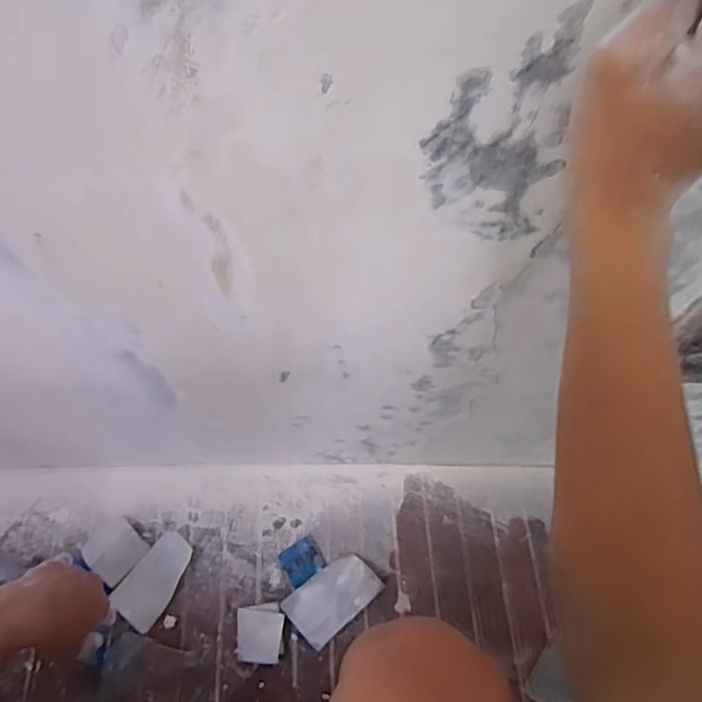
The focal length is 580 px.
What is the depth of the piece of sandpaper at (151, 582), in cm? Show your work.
Opposite edges: (188, 543), (123, 618)
Physical size ~ 11.3 cm
Size in pixels = sqrt((188 - 123)**2 + (618 - 543)**2) = 99 px
Distance from the camera = focal length * physical size / size in pixels = 580 * 11.3 / 99 = 66.2 cm
